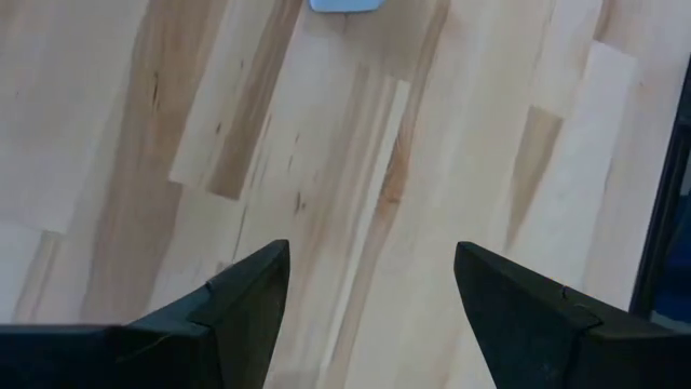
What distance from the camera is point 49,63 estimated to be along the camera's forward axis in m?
0.20

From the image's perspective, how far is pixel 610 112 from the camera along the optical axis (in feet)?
0.90

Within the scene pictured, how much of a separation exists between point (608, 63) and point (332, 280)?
27.5 centimetres

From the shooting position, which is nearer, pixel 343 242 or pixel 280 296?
pixel 280 296

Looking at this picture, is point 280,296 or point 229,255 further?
point 229,255

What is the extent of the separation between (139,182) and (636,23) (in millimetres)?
389

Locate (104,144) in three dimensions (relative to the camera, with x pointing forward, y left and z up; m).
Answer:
(0.205, 0.144, 0.031)

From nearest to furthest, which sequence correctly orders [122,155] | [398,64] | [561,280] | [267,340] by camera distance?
[267,340] → [122,155] → [398,64] → [561,280]

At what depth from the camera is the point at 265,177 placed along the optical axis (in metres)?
0.22

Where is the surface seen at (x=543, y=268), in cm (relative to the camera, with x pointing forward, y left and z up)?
(26.2, -14.8, -5.4)

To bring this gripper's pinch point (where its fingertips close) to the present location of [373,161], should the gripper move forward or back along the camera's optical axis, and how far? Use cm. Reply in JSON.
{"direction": "forward", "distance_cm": 12.8}

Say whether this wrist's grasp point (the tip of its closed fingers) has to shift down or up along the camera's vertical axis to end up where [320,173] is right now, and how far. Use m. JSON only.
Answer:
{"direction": "up", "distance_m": 0.035}

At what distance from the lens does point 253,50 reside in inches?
8.78

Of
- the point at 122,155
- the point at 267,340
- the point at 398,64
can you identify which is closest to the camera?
the point at 267,340

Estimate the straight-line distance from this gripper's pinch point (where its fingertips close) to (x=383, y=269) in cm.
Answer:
13.3

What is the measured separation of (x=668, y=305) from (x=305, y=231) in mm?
302

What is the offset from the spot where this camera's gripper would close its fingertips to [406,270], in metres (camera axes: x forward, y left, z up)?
(0.132, -0.030, -0.031)

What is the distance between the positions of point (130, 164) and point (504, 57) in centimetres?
26.5

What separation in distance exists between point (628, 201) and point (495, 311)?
272mm

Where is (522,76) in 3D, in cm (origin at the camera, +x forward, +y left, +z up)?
(26.0, -13.1, 9.1)

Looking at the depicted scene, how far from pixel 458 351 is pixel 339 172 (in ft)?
0.50

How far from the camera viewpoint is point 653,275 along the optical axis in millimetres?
280

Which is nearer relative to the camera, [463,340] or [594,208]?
[463,340]

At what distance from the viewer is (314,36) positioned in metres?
0.23

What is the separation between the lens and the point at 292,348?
226 mm

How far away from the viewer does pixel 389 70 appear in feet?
0.79

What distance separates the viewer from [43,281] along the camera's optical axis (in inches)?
7.78
